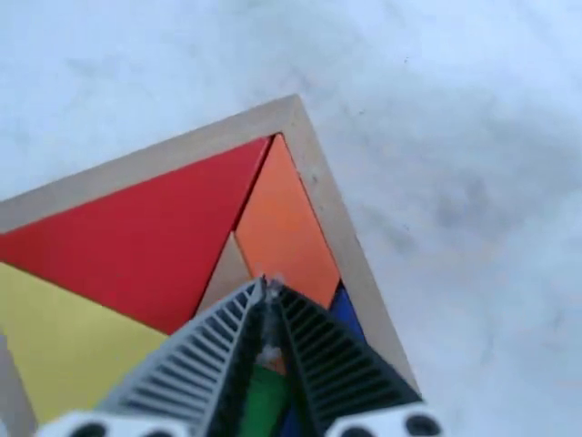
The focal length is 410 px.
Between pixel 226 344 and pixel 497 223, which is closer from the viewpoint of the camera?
pixel 226 344

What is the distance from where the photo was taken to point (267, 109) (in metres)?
0.124

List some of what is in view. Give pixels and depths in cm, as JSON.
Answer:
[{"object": "wooden tray", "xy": [320, 183], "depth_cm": 12.2}]

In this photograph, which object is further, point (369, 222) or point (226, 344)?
point (369, 222)

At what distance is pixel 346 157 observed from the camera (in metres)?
0.126

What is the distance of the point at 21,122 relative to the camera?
0.125 m

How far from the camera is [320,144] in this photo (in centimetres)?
12.6

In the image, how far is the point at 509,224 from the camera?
0.416 ft

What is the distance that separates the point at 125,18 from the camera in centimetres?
12.5

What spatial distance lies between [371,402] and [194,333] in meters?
0.044

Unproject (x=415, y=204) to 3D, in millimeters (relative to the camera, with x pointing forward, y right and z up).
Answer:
(126, 41, 3)

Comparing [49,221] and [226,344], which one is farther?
[49,221]

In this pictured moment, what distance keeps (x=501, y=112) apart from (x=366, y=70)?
0.043 metres

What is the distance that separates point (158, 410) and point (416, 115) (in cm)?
10.4

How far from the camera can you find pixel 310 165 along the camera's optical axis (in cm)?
12.2

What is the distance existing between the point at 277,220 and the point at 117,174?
0.165ft

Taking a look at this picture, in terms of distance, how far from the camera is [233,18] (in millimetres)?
125

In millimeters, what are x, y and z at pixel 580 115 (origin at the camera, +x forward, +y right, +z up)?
(126, 92, 30)
